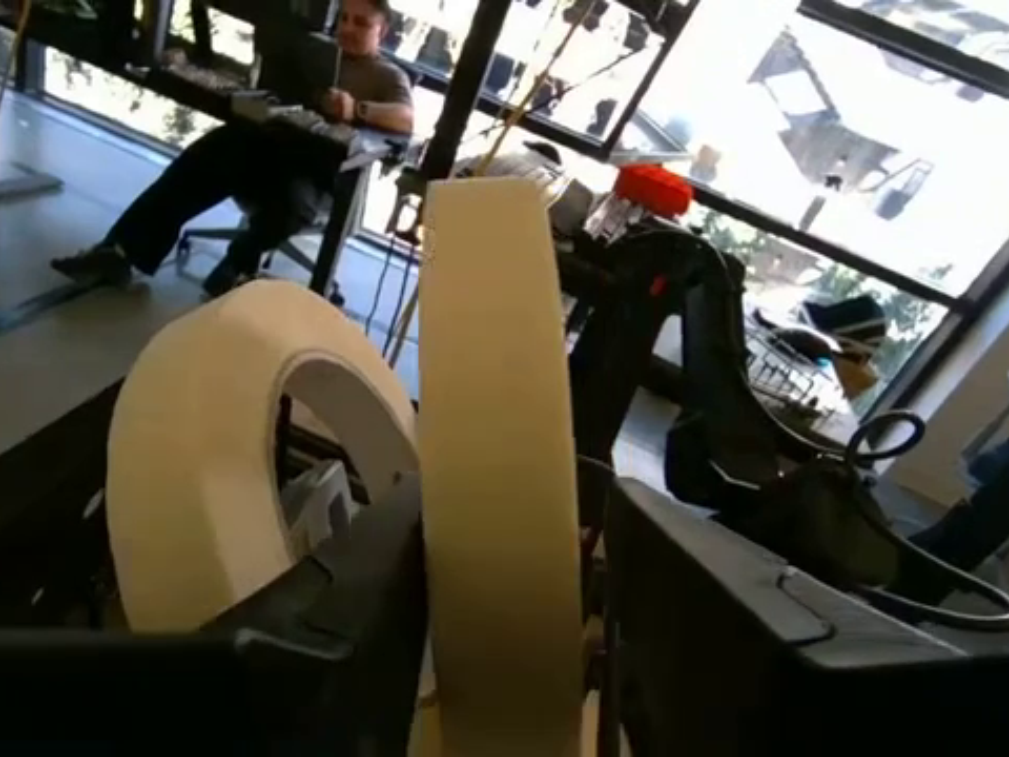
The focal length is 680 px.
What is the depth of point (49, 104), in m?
3.88
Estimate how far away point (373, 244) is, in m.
3.45
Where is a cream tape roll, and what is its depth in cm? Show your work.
Pixel: (499, 400)
Endpoints: (421, 470), (575, 466)
Span in pixels = √((575 − 421)² + (470 − 466)²) = 154 px
Actual span ≈ 1.9 cm
Depth = focal length × actual span / span in pixels = 680 × 1.9 / 154 = 8.4 cm
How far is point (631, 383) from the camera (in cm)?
69.1
